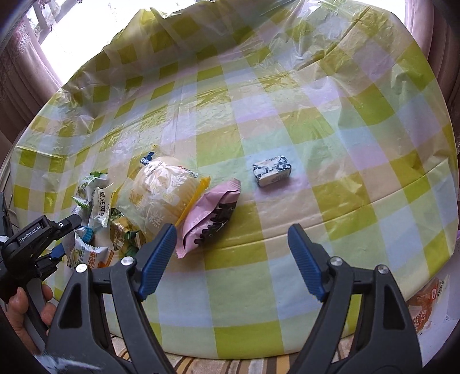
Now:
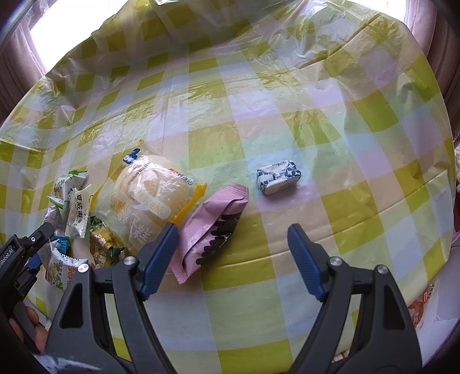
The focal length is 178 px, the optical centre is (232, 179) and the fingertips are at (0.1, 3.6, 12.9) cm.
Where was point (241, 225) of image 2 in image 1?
[238, 213]
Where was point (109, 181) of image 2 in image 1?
[128, 179]
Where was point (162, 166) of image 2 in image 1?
[173, 164]
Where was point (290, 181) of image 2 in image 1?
[281, 174]
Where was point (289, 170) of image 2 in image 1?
[280, 164]
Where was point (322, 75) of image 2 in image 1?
[319, 74]
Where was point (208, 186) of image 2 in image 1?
[212, 180]
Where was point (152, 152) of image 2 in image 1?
[165, 154]
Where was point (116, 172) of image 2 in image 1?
[134, 172]
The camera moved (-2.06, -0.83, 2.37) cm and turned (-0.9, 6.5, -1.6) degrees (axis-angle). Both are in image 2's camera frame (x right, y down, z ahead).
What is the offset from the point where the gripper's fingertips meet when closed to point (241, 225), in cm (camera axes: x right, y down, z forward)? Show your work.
Match in image 1: (238, 213)
Lens distortion: small
With the camera's turn undone = (238, 213) rotated by (0.9, -6.5, 1.6) degrees = (217, 210)
Parallax in x = 217 - 241 = -24 px
Pixels from centre = 217 - 232 = -15 px
Depth = (focal length × move right - pixels from centre × move ahead) / parallax = (178 × (-2.06) - (-15) × 2.37) / (-24) = (-366.68 - (-35.55)) / (-24) = -331.13 / (-24) = 13.8 cm
Right of the camera = (x - centre x) × depth / focal length = (241 - 232) × 13.8 / 178 = 0.7 cm
Down from the camera = (y - centre y) × depth / focal length = (225 - 179) × 13.8 / 178 = 3.6 cm
Offset = (right, down, depth) - fingertips = (0.7, 3.6, 13.8) - (0.1, 3.6, 12.9) = (0.6, 0.0, 0.9) cm
Is that point where the fingertips would close? maybe
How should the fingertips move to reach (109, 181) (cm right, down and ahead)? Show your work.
Match in image 1: (128, 179)
Lens distortion: too large to triangulate
Depth by eye ≈ 14.0 cm
Right of the camera ≈ -11.8 cm
Down from the camera ≈ 0.2 cm
Offset = (right, down, depth) - fingertips = (-11.8, 0.2, 14.0) - (0.1, 3.6, 12.9) = (-11.9, -3.4, 1.1) cm
Is that point where the fingertips would close? no
